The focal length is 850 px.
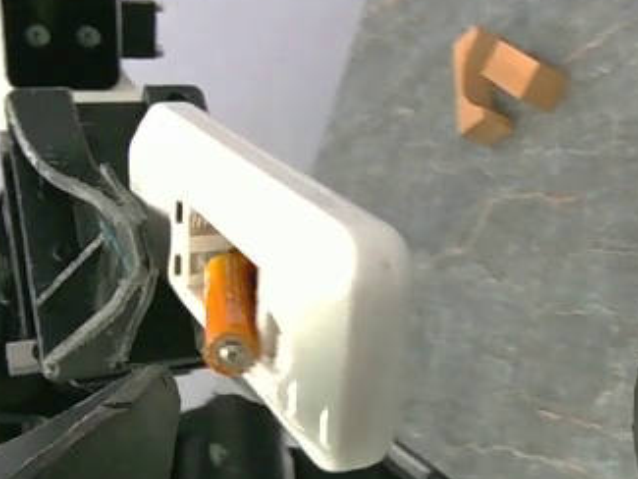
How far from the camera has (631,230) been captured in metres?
0.432

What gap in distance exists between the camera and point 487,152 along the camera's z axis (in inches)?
22.12

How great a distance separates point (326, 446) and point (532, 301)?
1.155 ft

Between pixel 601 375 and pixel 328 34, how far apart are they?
49.9 cm

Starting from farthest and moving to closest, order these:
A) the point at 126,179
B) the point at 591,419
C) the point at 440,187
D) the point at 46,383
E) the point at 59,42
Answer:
the point at 440,187, the point at 591,419, the point at 46,383, the point at 59,42, the point at 126,179

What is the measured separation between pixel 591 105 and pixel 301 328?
1.254 ft

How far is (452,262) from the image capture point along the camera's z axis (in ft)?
1.845

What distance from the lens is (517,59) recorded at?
51.8 centimetres

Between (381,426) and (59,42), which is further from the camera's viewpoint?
(59,42)

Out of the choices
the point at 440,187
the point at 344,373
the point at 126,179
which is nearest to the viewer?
the point at 344,373

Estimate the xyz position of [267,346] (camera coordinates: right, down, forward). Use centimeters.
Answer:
(-0.9, 2.1, 16.3)

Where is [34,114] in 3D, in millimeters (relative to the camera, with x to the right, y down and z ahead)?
(-93, -41, 295)

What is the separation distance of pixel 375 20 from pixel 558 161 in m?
0.314

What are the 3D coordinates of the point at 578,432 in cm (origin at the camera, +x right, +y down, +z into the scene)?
(13.6, 10.1, 42.8)

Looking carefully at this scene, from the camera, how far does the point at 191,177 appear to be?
20.3cm

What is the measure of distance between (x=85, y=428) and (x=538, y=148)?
1.455ft

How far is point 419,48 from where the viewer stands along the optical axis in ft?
2.219

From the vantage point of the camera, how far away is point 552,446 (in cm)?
44.0

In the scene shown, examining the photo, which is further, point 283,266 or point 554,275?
point 554,275

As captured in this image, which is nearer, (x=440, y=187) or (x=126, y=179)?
(x=126, y=179)

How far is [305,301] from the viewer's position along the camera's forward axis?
14.9 cm

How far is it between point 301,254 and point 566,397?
32.8 centimetres

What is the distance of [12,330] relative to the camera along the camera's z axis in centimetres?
35.3
